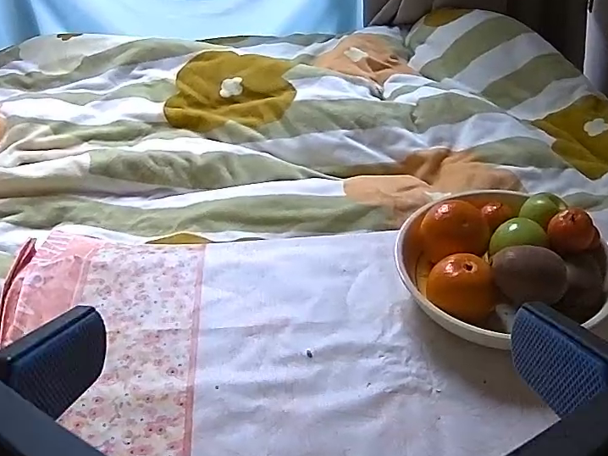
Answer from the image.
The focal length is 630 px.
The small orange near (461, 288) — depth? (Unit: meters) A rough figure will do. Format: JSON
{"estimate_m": 0.47}
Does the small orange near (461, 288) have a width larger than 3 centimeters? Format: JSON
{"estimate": true}
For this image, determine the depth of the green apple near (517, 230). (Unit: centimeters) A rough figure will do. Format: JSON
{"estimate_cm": 51}
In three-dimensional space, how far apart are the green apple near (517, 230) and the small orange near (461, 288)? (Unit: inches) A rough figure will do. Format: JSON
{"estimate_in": 3}
